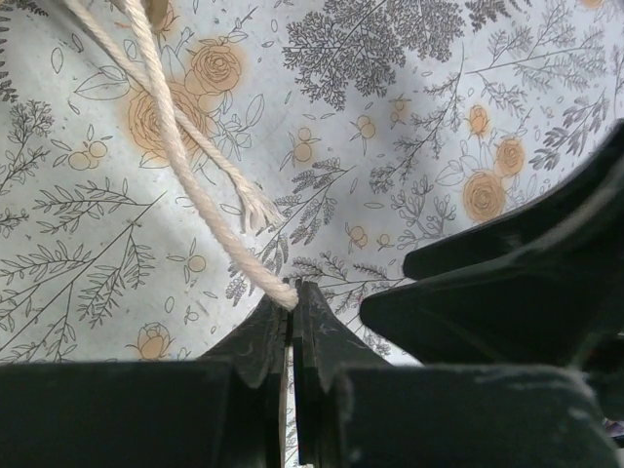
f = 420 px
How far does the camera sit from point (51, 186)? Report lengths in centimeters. 19.9cm from the camera.
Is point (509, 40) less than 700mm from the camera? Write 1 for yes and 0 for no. 1
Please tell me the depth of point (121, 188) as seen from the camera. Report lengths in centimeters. Roughly 21.1cm.
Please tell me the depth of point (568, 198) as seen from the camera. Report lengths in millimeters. Somewhere near 184mm.
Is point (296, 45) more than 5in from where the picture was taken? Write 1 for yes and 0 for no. 1
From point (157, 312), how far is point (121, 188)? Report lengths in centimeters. Around 6.6cm.
